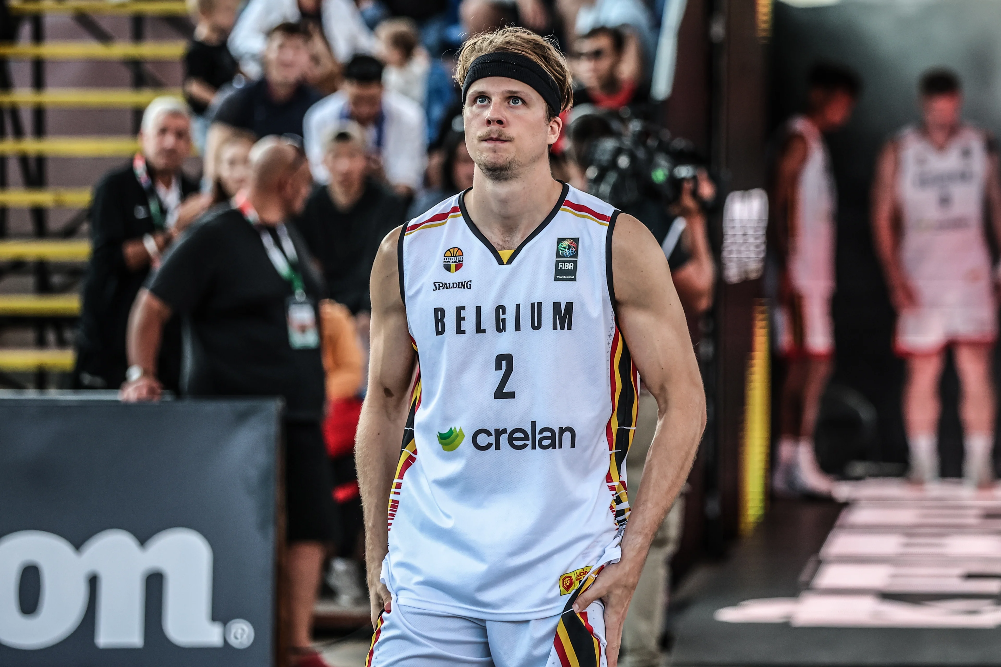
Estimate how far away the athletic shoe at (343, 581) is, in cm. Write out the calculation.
Edges: (345, 558), (345, 606)
Actual size across the line of sight ≈ 24.2 cm
Size in the image = 606 − 558 = 48 px
Focal length ≈ 2670 px
Distance = focal length × actual size / size in the image = 2670 × 24.2 / 48 = 1346.1 cm
